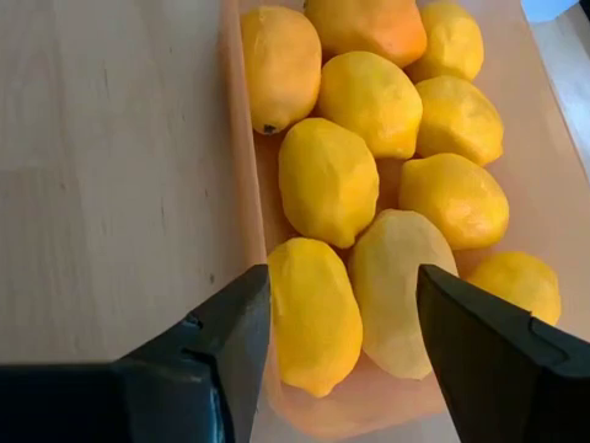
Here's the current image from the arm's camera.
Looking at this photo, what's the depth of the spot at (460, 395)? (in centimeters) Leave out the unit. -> 8.1
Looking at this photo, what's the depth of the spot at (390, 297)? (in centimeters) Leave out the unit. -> 17.9
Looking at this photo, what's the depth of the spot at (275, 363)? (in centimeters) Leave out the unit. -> 17.1
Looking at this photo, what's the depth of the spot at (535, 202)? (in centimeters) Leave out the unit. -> 24.4
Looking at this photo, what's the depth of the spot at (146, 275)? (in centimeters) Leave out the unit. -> 19.6
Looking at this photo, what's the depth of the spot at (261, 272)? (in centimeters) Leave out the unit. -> 10.2
